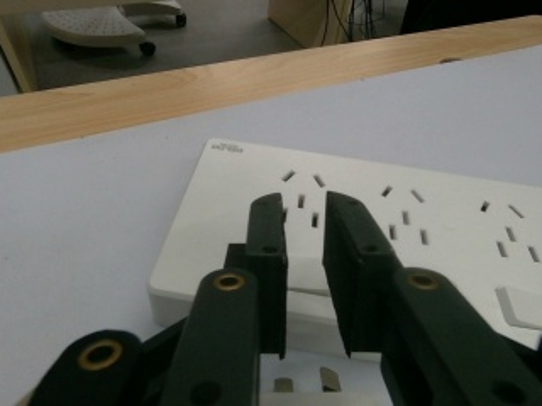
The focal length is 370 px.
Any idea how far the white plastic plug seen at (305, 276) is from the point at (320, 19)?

159.1 cm

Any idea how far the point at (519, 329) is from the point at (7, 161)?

24.0 cm

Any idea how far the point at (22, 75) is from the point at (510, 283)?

136.0 cm

